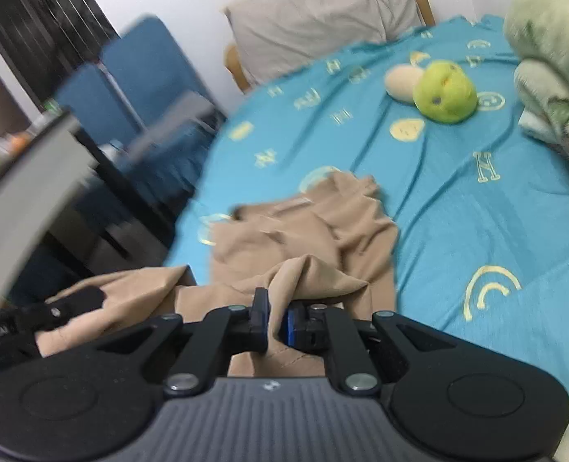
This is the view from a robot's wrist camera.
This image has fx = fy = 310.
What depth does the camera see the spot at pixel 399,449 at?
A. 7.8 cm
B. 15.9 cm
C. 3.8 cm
C

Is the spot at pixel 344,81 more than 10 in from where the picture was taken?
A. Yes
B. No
A

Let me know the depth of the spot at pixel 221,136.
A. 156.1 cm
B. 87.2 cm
B

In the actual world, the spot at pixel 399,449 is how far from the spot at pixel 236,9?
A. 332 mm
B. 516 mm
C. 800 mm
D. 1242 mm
D

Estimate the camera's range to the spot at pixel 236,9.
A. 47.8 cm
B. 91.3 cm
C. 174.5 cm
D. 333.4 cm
B

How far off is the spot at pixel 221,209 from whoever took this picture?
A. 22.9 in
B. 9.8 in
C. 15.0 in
A

